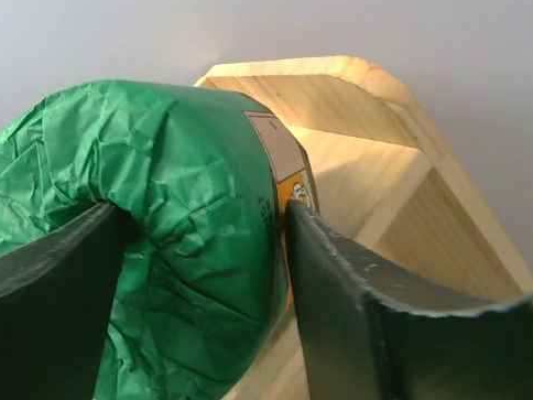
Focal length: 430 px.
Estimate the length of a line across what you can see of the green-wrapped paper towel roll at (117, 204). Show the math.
Physical span ~ 10.9 cm
Opposite edges: (12, 124), (271, 322)
Apparent span = sqrt((271 - 12)**2 + (322 - 124)**2) = 326 px
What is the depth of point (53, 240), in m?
0.10
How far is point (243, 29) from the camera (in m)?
0.35
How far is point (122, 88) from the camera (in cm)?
13.6
